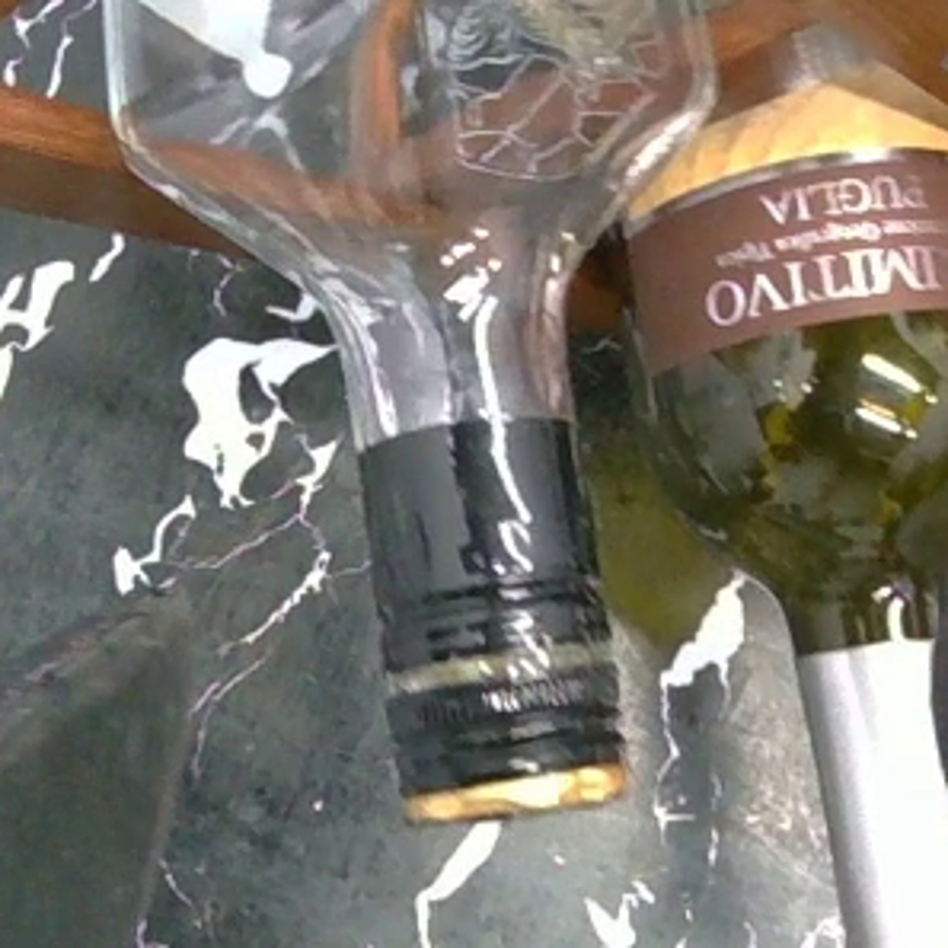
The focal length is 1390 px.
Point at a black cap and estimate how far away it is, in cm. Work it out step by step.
Position in the image: (496, 627)
Endpoints: (473, 419), (515, 813)
Span in the image = sqrt((515 - 473)**2 + (813 - 419)**2) = 396 px
True span ~ 4.7 cm
Distance from the camera = focal length * true span / span in the image = 1390 * 4.7 / 396 = 16.5 cm
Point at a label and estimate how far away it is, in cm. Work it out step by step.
Position in the image: (834, 237)
Endpoints: (802, 159), (828, 320)
Span in the image = sqrt((828 - 802)**2 + (320 - 159)**2) = 163 px
True span ~ 2.8 cm
Distance from the camera = focal length * true span / span in the image = 1390 * 2.8 / 163 = 23.9 cm
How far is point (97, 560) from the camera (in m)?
0.312
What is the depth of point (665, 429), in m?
0.253
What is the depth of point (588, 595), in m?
0.169
